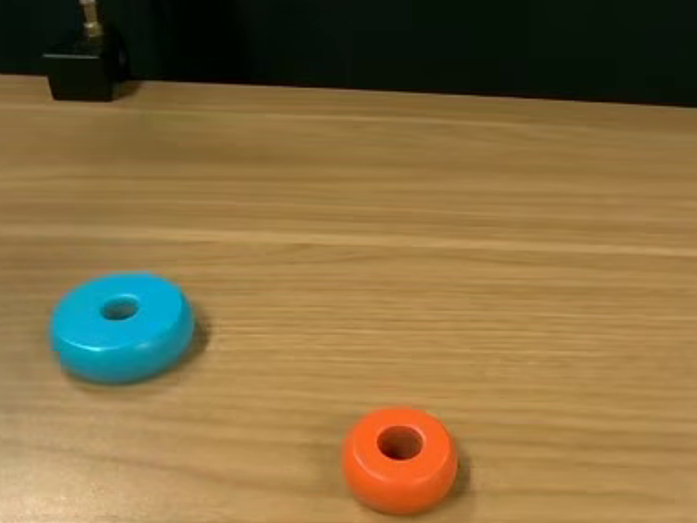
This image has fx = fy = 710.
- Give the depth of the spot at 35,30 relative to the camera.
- 74.2 cm.
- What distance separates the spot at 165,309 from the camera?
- 32.8 cm.
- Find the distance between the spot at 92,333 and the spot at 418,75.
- 49.6 cm.
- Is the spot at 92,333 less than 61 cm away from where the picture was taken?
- Yes.
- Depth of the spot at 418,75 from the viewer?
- 72.2 cm.
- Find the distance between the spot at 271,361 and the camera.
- 33.0 cm.
